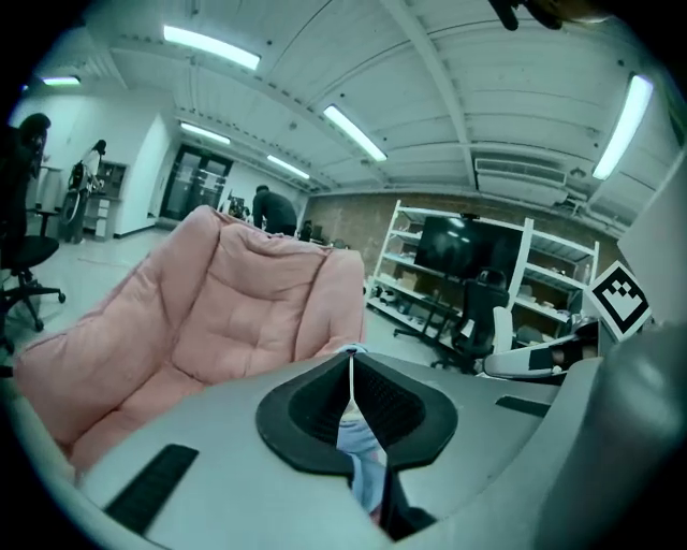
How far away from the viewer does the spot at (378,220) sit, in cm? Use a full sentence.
The spot at (378,220) lies at roughly 360.2 cm from the camera.
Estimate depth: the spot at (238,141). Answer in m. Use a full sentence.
The z-distance from the camera to the spot at (238,141) is 2.689 m.
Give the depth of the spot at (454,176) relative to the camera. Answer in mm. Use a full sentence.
The spot at (454,176) lies at roughly 2455 mm from the camera.
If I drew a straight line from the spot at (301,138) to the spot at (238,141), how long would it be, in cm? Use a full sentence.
The spot at (301,138) and the spot at (238,141) sit about 154.9 cm from each other.
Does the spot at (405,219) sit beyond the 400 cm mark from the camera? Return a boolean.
False
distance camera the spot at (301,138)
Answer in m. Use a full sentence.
The spot at (301,138) is at a depth of 2.727 m.
